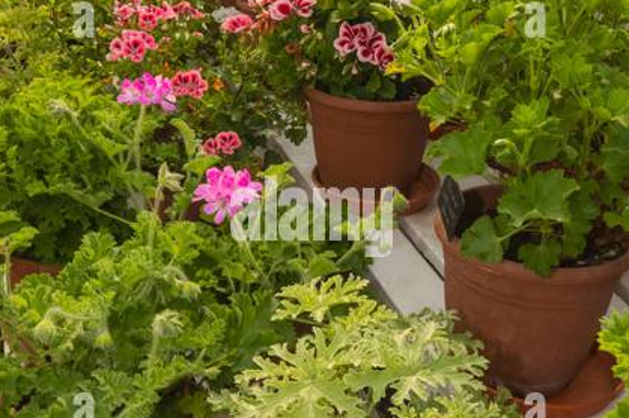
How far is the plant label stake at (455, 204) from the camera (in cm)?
160.2
